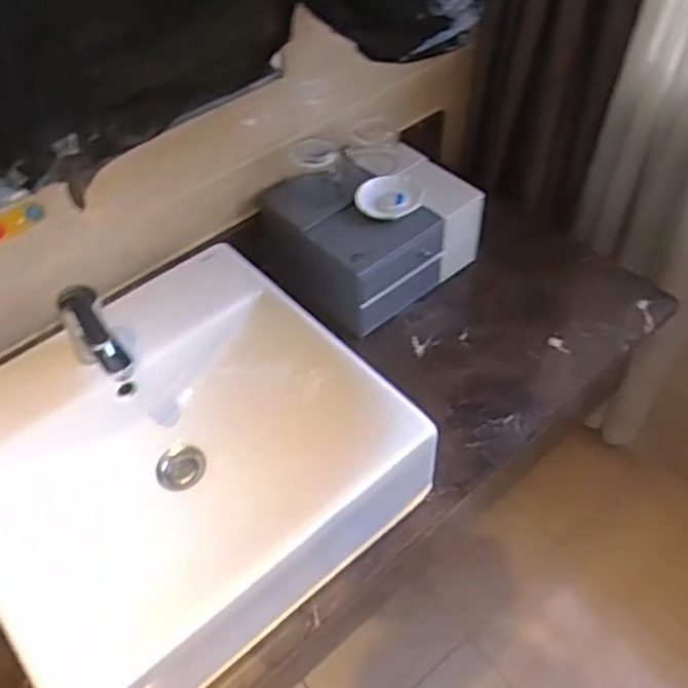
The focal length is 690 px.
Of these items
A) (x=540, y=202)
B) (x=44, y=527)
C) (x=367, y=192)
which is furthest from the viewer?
(x=540, y=202)

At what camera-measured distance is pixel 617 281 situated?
1.080 meters

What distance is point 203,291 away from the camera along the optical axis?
0.913 m

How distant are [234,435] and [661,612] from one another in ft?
4.095

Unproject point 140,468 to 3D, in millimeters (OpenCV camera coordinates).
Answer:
(-252, 154, 851)

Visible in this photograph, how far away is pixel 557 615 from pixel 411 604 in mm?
574

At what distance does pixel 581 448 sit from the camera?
1685 mm

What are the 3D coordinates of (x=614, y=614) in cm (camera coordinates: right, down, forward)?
(65.0, 65.0, 165.3)

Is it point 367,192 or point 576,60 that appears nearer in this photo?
point 367,192

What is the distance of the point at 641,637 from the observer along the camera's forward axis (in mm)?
1623

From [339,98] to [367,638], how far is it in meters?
0.982

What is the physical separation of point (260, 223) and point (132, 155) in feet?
0.803

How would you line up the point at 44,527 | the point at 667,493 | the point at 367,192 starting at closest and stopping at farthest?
the point at 44,527
the point at 367,192
the point at 667,493

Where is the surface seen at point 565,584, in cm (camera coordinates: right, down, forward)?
(54.9, 59.7, 170.7)

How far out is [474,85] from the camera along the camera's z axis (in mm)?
1236

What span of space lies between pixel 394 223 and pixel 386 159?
14.7cm

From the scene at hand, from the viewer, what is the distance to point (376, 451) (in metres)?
0.781

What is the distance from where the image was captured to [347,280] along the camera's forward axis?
3.127 ft

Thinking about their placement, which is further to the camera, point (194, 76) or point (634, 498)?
point (634, 498)

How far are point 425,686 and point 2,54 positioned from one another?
1.232m

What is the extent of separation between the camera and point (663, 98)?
1.055 meters

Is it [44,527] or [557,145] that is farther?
[557,145]

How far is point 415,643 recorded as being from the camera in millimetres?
1330
